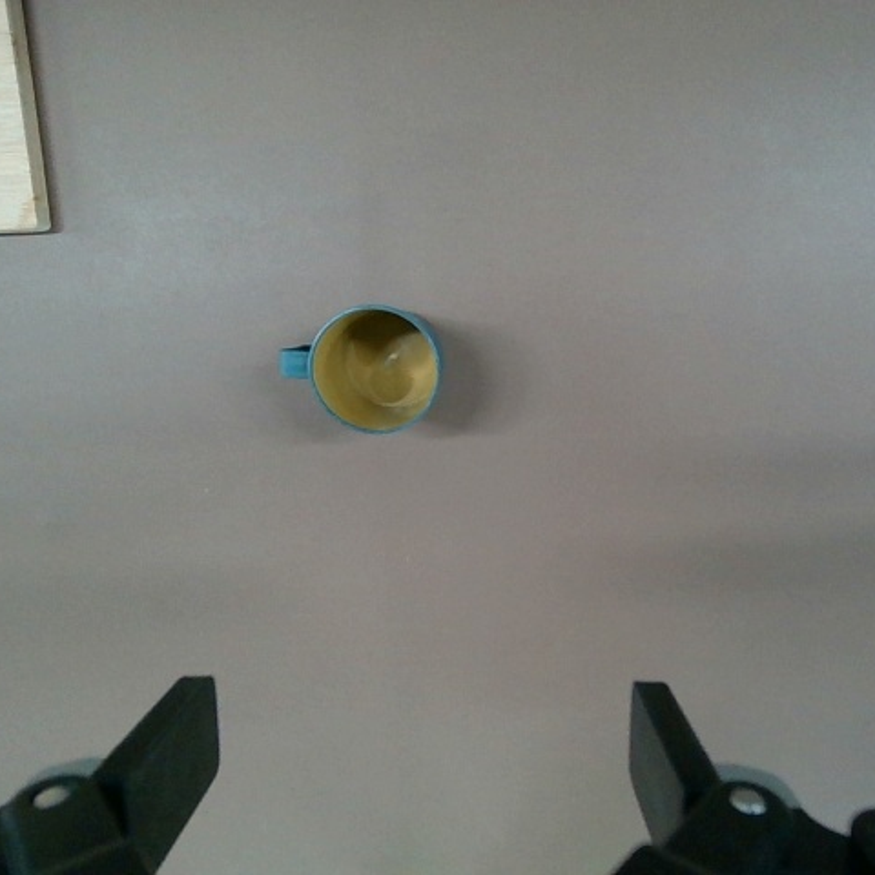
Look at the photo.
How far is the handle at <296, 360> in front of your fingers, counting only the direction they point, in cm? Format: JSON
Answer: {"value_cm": 30.9}
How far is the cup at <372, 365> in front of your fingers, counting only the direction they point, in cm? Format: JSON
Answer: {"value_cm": 38.9}
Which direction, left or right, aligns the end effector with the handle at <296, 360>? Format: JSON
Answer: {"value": "left"}
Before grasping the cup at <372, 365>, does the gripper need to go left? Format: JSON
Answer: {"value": true}
